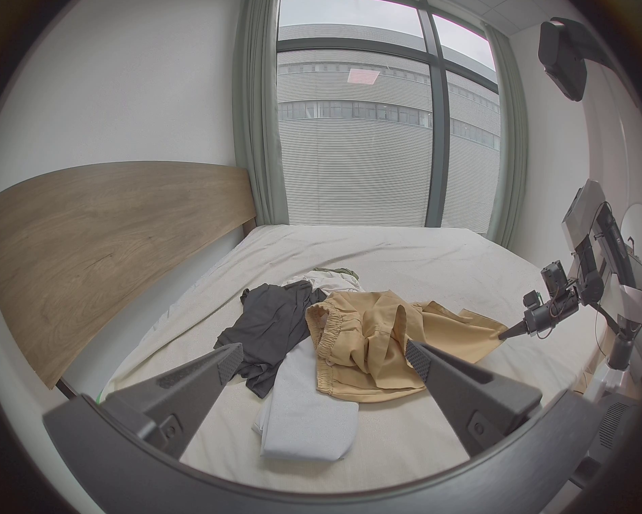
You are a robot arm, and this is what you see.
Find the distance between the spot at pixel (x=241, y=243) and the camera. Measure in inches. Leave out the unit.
40.2
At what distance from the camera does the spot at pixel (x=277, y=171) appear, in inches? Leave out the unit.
48.2
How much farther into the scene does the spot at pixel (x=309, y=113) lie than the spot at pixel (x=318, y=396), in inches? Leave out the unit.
36.7
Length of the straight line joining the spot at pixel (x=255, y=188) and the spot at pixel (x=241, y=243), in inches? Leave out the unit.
20.5
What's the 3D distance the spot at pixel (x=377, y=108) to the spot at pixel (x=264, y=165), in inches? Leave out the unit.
41.8
